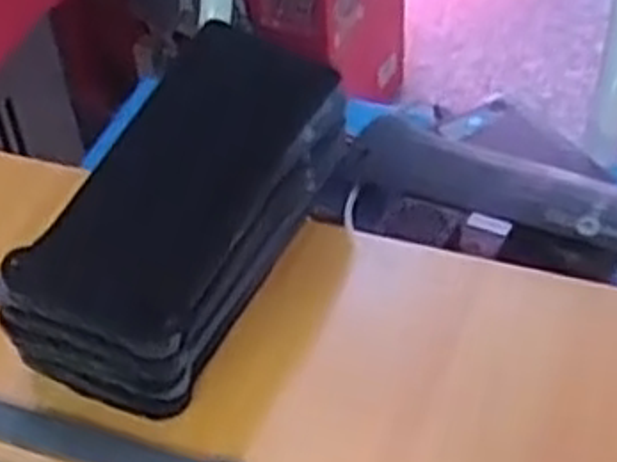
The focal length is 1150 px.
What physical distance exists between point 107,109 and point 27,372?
107.1 cm

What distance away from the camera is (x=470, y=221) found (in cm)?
69.8

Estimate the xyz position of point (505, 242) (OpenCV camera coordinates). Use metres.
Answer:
(0.118, 0.007, 0.693)

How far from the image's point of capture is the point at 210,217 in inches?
20.02

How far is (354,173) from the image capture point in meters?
0.739

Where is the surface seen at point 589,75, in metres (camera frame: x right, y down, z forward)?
(0.425, -0.235, 1.754)

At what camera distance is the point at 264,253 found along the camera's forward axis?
53.9 centimetres

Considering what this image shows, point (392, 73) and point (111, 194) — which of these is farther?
point (392, 73)

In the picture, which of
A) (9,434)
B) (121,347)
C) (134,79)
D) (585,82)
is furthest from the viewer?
(585,82)

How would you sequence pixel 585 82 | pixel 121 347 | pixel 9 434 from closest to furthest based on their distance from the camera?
pixel 121 347
pixel 9 434
pixel 585 82

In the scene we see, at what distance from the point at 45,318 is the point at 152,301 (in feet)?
0.152

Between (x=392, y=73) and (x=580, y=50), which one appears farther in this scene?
(x=580, y=50)

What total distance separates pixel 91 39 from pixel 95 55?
0.090ft

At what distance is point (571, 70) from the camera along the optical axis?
69.74 inches

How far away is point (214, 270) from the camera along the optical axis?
0.492 m

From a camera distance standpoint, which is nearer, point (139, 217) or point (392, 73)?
point (139, 217)

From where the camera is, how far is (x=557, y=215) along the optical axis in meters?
0.692

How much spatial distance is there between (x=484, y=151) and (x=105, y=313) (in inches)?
14.10

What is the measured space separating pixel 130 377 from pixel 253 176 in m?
0.112

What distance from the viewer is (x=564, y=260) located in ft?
2.246

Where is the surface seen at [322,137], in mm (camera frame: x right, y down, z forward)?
(7, -49, 599)

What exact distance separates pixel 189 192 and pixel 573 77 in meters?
1.318

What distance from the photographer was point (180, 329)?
46.9 cm
